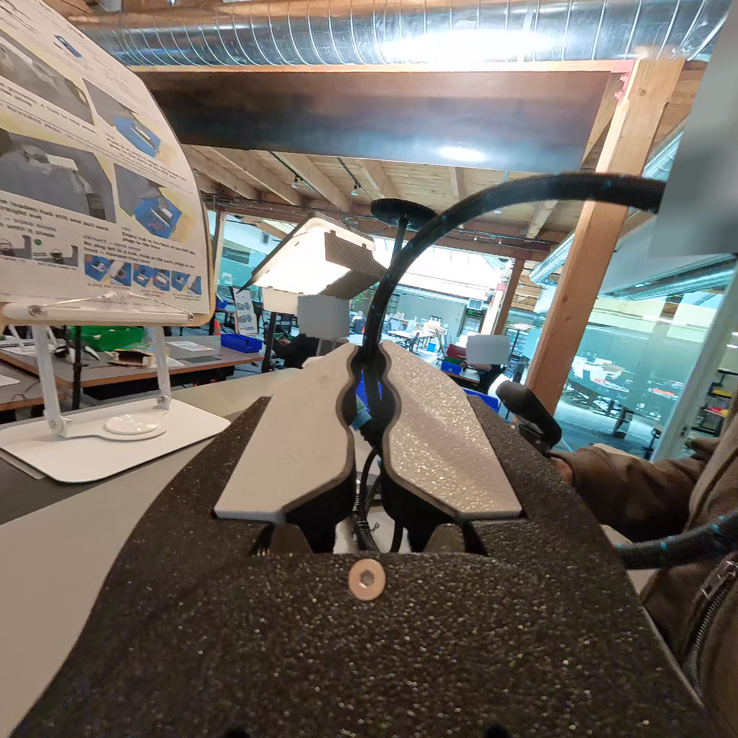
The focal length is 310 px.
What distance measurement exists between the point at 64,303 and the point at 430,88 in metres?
2.536

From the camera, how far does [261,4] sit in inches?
66.16

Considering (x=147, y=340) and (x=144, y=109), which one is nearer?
(x=144, y=109)

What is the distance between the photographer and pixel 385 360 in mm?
113

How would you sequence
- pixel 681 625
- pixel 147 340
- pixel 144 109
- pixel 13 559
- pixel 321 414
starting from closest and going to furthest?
pixel 321 414 → pixel 13 559 → pixel 681 625 → pixel 144 109 → pixel 147 340

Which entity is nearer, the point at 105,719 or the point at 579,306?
the point at 105,719

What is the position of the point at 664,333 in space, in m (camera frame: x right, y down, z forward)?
(3.383, -0.407, 3.546)

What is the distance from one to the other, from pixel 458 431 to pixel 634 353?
4963mm

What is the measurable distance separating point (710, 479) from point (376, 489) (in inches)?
13.49

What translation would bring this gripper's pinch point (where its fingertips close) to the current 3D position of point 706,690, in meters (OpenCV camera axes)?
(0.265, 0.262, 0.098)

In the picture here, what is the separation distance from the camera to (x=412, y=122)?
6.808 ft

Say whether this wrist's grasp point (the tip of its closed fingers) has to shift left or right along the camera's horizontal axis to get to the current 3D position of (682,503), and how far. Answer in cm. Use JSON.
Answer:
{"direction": "right", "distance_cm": 38.2}

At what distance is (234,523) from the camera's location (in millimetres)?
62

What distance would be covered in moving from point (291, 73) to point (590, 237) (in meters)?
2.414

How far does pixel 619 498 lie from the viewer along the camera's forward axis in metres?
0.390

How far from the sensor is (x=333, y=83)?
2.256 metres

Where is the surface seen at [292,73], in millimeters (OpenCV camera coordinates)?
(-568, -2202, 2305)

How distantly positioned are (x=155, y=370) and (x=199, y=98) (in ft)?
8.553

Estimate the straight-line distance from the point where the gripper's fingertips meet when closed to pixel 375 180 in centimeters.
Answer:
538.8

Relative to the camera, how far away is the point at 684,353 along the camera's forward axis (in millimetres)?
3198

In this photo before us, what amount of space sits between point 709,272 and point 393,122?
10.907 feet

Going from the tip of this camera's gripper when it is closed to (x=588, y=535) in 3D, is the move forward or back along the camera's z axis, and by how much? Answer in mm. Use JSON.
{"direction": "back", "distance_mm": 84}

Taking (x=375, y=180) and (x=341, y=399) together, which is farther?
(x=375, y=180)

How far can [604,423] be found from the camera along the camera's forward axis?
4.374 metres

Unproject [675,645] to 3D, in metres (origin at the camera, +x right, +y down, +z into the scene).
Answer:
(0.281, 0.253, 0.283)

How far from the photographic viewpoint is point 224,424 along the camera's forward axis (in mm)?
507

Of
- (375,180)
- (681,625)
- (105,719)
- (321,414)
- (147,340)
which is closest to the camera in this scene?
(105,719)
